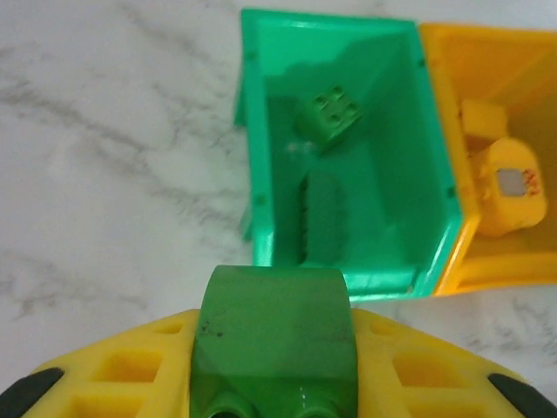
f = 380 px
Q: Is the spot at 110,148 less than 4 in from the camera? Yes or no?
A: no
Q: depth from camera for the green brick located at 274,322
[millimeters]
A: roughly 81 mm
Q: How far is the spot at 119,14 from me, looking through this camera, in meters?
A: roughly 0.305 m
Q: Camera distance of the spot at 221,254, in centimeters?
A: roughly 26.5 cm
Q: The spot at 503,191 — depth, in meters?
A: roughly 0.254 m
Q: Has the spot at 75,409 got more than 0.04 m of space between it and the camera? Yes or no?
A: yes
